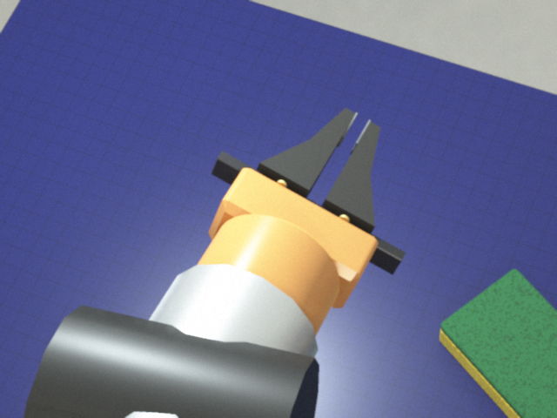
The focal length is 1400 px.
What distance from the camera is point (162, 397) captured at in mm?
544

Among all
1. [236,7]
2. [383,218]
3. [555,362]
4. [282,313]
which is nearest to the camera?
[282,313]

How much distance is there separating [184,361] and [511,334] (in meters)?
0.365

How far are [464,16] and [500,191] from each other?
93.9cm

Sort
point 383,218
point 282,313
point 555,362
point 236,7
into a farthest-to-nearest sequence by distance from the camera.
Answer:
1. point 236,7
2. point 383,218
3. point 555,362
4. point 282,313

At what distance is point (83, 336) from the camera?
564 mm

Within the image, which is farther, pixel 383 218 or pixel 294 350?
pixel 383 218

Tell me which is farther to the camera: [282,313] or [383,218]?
[383,218]

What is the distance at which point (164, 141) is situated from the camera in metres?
0.982

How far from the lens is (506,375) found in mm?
859

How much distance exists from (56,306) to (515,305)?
0.301 m

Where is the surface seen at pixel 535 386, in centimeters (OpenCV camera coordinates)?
(15.7, 10.8, 85.5)

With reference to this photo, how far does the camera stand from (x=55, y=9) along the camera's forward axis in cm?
104.1

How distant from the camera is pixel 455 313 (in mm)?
880

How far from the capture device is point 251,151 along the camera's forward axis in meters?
0.974

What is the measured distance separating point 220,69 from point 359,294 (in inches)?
8.06

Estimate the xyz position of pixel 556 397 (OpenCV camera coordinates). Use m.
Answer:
(0.169, 0.115, 0.851)

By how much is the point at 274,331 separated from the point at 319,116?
16.27 inches

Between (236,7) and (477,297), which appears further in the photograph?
(236,7)

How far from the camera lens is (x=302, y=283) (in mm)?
614

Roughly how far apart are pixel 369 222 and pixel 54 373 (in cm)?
18.5

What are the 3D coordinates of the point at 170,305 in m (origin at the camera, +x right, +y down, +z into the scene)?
(-0.046, 0.041, 0.598)

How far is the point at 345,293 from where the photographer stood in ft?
2.141
